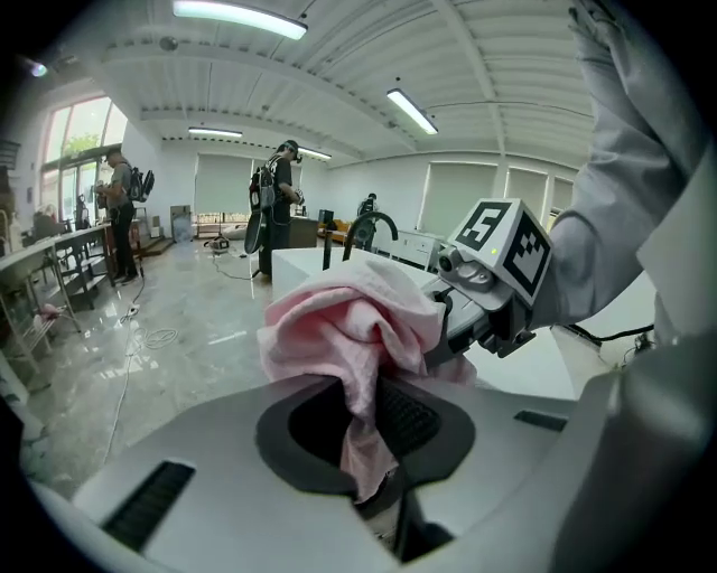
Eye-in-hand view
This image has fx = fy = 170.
Input: What's the z-distance of point x=336, y=140 from the camera? Measure in metres. Leave out the unit.
Output: 3.59
Input: Tell me how far into the scene point x=425, y=251 sits, measured from the camera. Measure in metres. Leave out the unit.
Output: 3.39
Input: Point x=278, y=162 and point x=366, y=245: how much farther off is the second one? Measure in metres. Leave out the unit.
Output: 2.11
Input: how about point x=459, y=323, is it farther than 0.08 m from the camera
Output: yes
Input: Depth of point x=364, y=144 from the viewer? Measure in metres. Leave out the unit.
Output: 3.70
Input: Distance of point x=387, y=143 from the lens? Measure in metres. Leave out the unit.
Output: 3.44
Input: Judging from the image, how far is point x=425, y=251 from point x=387, y=143? Measure in metres. Leave out the unit.
Output: 2.89
